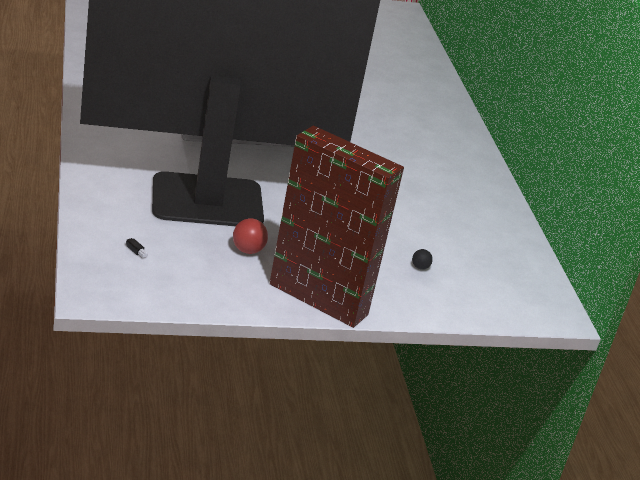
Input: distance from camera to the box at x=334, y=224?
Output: 2.11 m
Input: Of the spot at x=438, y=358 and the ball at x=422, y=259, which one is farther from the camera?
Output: the spot at x=438, y=358
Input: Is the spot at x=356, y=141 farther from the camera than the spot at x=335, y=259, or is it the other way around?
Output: the spot at x=356, y=141
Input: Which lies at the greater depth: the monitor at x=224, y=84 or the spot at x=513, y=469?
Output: the spot at x=513, y=469
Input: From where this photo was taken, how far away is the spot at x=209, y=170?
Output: 2.37 m
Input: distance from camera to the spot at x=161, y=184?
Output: 2.45 m
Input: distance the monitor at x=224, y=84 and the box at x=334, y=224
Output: 0.37 m
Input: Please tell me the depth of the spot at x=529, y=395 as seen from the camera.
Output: 2.59 m
